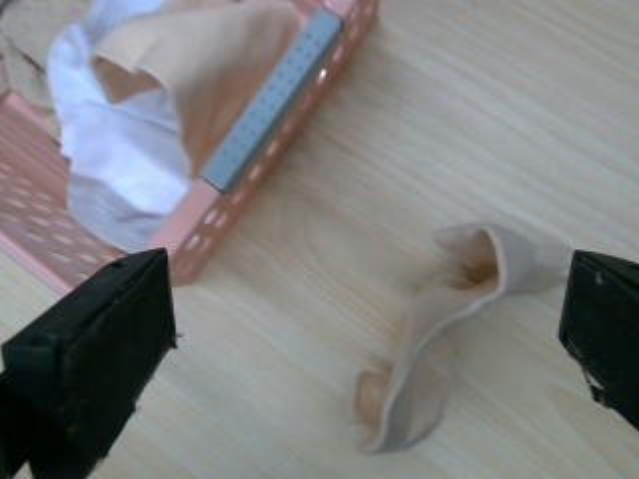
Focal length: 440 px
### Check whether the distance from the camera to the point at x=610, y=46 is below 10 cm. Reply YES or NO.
NO.

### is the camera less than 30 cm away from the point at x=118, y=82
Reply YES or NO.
YES.

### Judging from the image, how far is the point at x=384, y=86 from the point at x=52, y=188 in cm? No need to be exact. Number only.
20

